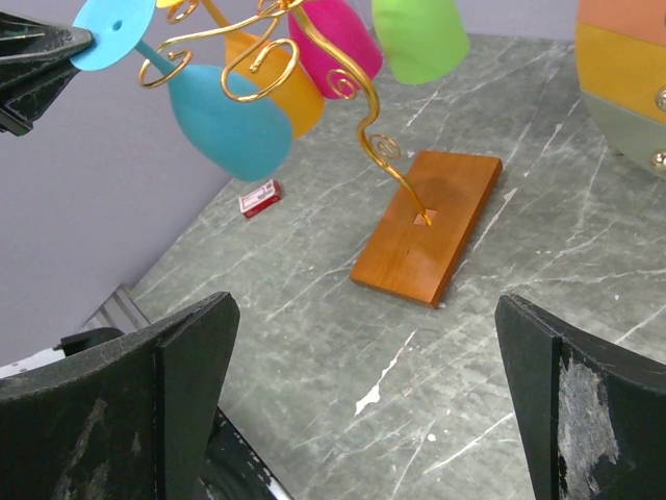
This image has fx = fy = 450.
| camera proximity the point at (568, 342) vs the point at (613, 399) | point at (613, 399) |
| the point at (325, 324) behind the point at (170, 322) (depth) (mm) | 451 |
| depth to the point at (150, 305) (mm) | 768 |
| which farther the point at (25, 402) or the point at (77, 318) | point at (77, 318) |
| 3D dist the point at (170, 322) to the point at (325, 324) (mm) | 458 |
